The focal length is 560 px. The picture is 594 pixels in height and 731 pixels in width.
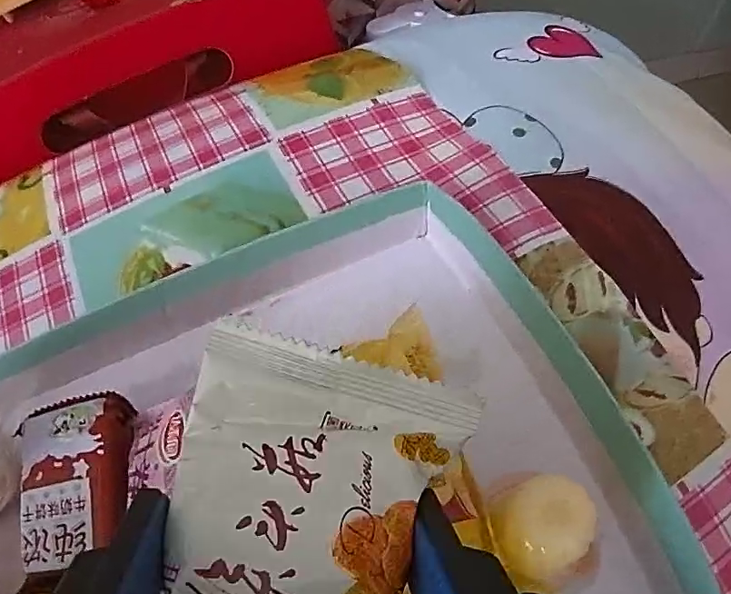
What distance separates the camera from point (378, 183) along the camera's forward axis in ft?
0.920

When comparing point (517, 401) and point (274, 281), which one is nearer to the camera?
point (517, 401)

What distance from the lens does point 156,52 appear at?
1.212ft

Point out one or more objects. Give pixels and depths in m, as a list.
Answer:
- cream pastry packet (306, 532): 0.104 m
- yellow jelly cup (542, 519): 0.138 m

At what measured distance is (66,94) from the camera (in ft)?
1.155

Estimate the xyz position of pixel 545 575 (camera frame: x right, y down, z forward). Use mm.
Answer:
(52, 74, 134)

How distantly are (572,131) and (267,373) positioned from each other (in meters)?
0.238

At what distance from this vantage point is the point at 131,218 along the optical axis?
0.269 metres

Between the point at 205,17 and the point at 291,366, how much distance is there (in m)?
0.352

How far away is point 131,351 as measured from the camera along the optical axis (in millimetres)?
218

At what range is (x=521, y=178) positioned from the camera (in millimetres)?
266

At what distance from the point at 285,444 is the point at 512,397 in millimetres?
111

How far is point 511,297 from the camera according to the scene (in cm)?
20.8

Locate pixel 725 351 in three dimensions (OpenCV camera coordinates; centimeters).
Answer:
(15.5, 1.8, 20.2)

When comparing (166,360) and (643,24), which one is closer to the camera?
(166,360)

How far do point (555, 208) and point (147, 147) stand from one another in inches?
8.75

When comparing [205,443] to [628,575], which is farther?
[628,575]

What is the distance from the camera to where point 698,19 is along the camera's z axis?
3.315 feet
